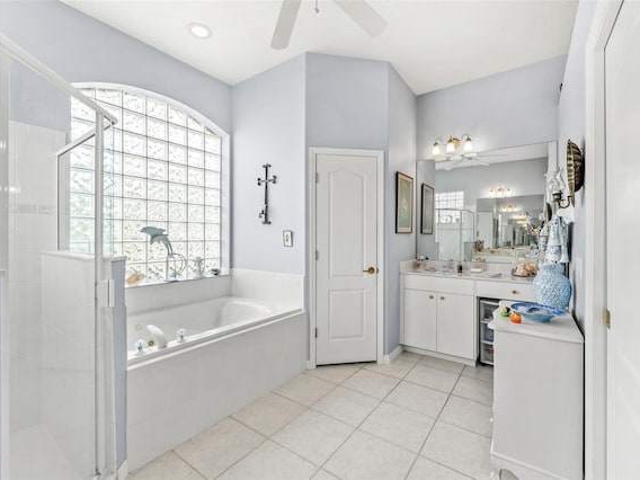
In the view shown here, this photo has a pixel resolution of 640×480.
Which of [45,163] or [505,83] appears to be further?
[505,83]

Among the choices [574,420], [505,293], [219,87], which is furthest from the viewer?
[219,87]

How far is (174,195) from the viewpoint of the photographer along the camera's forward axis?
322cm

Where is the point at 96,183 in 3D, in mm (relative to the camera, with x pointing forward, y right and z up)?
(1462, -1047, 267)

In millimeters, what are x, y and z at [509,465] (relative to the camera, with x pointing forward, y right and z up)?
(1543, 968, -1151)

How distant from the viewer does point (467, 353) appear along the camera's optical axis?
2.90 metres

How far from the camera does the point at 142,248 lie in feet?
9.80

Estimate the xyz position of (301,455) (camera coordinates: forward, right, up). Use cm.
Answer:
(174, -10, -122)

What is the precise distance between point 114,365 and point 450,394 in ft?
7.51

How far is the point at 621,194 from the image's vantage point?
1.06m

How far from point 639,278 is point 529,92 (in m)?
2.88

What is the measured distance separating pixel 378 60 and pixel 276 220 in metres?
1.87

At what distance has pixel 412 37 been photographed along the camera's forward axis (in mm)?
2637

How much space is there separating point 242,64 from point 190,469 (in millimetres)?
3349

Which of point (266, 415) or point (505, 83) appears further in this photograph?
point (505, 83)

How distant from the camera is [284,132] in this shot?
3.07 metres

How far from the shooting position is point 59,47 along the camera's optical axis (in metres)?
2.26

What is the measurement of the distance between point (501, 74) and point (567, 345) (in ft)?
9.41

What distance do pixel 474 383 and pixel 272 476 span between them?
1834mm

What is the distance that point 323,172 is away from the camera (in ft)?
9.66

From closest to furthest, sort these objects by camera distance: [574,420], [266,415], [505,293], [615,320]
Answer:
[615,320] < [574,420] < [266,415] < [505,293]

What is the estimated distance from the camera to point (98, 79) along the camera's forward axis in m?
2.50
